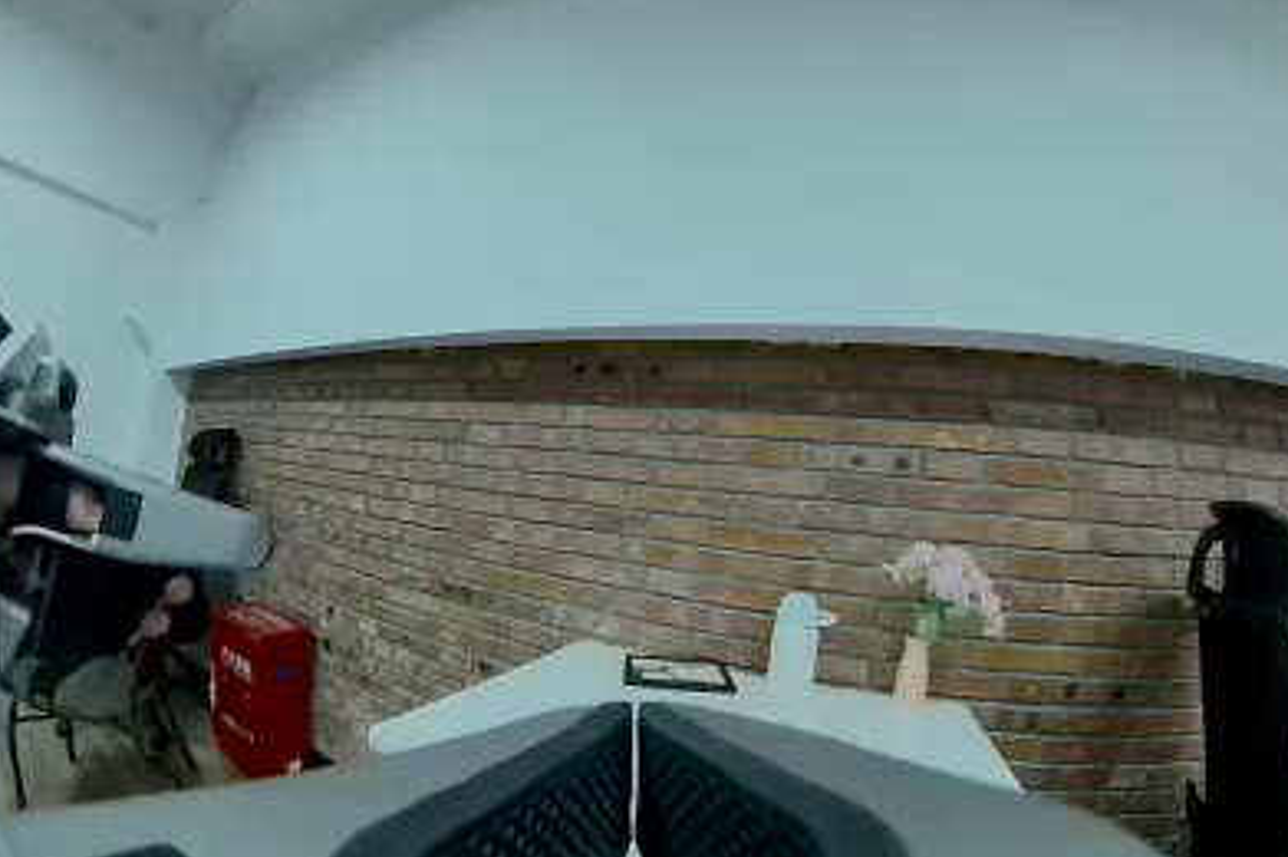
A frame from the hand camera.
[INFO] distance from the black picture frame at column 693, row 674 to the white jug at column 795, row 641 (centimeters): 20.1
